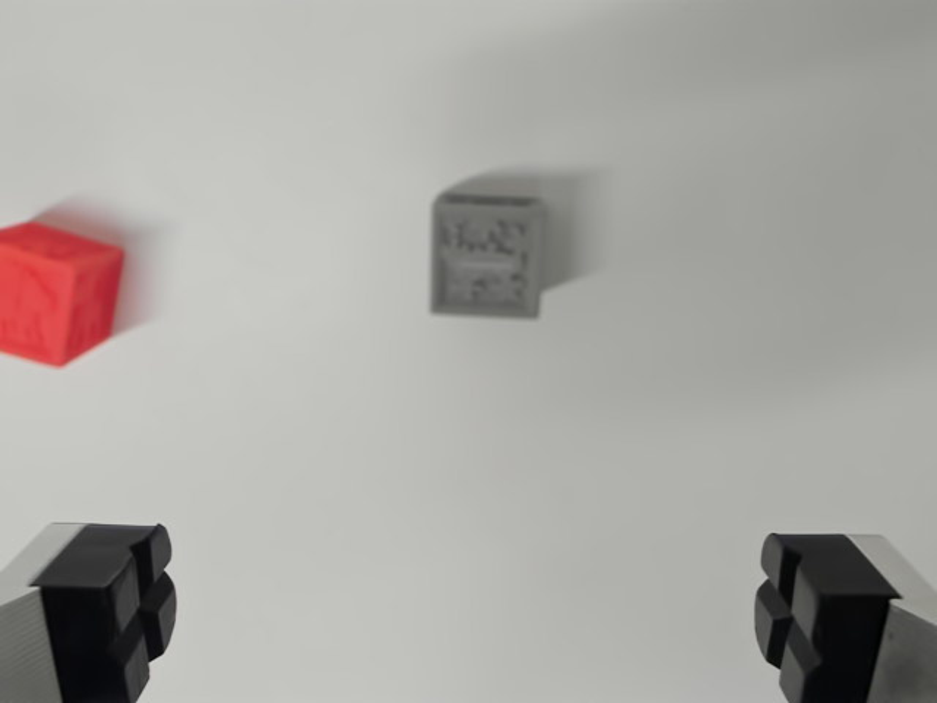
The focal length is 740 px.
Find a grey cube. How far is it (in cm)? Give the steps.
Position in the image: (486, 235)
Edge pixels: (432, 252), (540, 258)
Span in pixels = √((540 - 432)² + (258 - 252)²) = 108 px
True span ≈ 5.2 cm
Depth = focal length × true span / span in pixels = 740 × 5.2 / 108 = 35.6 cm
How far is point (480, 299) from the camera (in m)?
0.364
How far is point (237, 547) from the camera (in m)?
0.460
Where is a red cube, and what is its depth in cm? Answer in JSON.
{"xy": [60, 277], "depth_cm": 36.2}
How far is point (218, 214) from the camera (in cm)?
40.2
